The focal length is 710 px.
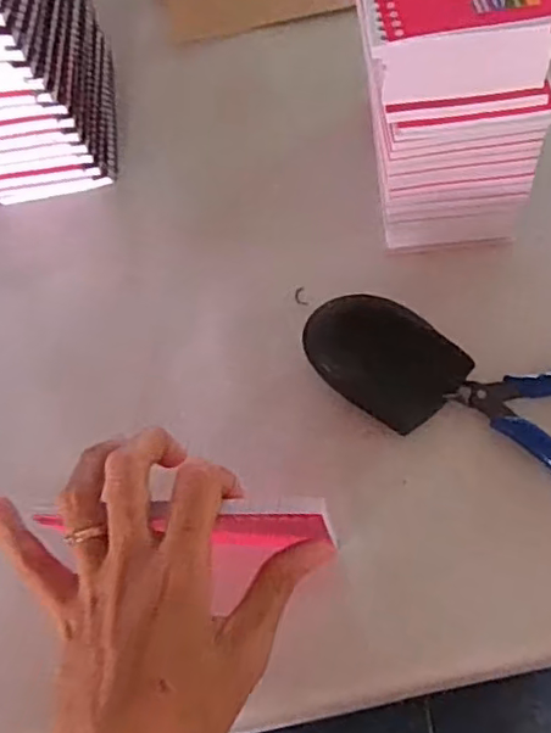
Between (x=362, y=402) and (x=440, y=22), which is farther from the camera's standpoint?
(x=362, y=402)

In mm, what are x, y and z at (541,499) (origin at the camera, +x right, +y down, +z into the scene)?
(139, 70, 359)

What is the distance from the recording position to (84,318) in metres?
0.46

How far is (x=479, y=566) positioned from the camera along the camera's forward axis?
13.73 inches

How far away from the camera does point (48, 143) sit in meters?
0.46

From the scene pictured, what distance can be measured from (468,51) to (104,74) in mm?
309

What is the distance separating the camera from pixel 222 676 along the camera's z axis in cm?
27.8

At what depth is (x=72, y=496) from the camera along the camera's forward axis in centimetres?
30.3

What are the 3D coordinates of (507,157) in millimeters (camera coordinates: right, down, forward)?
(124, -111, 368)

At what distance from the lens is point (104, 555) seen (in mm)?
298

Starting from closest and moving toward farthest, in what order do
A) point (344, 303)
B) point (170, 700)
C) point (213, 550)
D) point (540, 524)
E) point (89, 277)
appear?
point (170, 700) → point (213, 550) → point (540, 524) → point (344, 303) → point (89, 277)

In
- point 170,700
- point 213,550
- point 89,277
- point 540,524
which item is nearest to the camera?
point 170,700

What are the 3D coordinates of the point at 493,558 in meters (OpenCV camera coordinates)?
(0.110, 0.097, 0.349)

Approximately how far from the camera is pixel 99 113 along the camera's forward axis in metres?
0.50

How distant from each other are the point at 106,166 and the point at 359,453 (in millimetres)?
271

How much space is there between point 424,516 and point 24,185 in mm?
347

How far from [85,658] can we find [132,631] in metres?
0.02

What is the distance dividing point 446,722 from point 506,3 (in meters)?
0.44

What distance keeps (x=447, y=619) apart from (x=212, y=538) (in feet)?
0.42

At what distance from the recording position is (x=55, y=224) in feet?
1.62

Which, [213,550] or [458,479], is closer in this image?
[213,550]

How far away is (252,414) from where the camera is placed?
1.351 feet

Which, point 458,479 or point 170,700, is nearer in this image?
point 170,700
